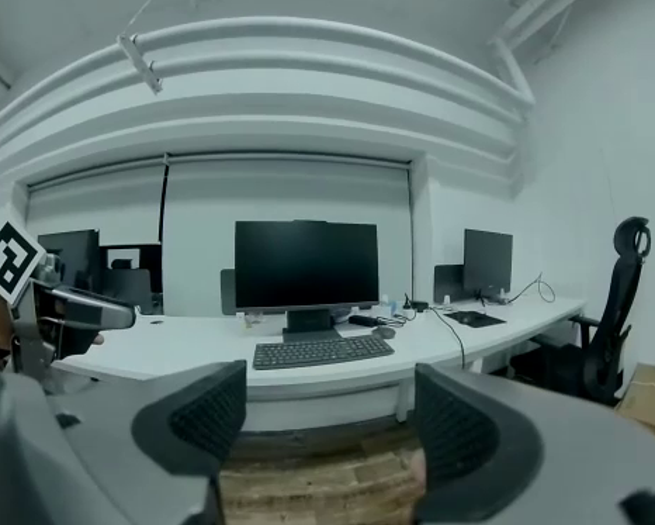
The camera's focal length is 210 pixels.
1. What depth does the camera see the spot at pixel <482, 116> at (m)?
About 1.33 meters
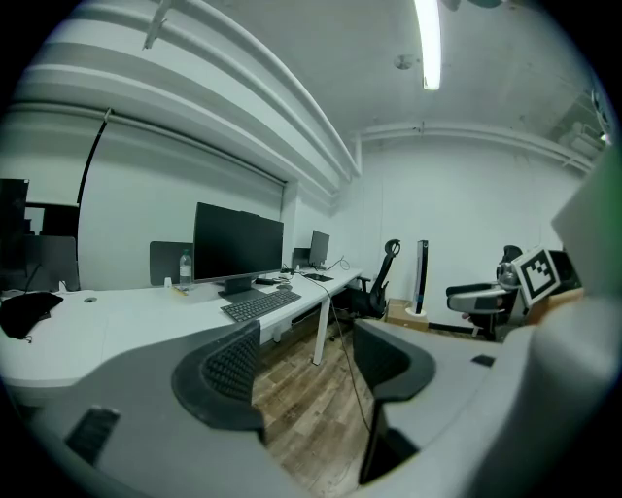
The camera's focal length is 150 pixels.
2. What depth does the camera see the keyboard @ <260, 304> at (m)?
About 0.63 meters
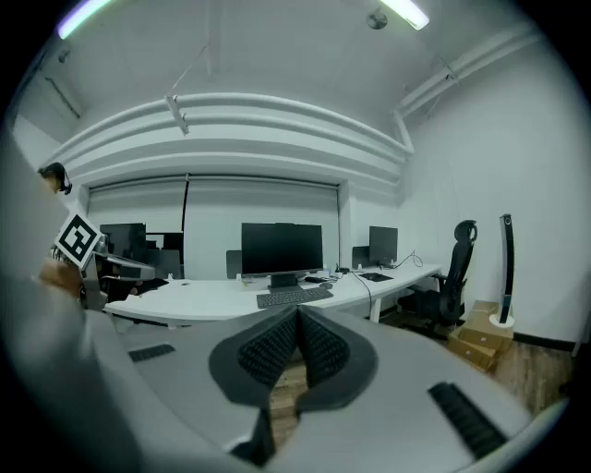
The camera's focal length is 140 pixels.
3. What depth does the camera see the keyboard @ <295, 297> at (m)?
About 0.72 meters
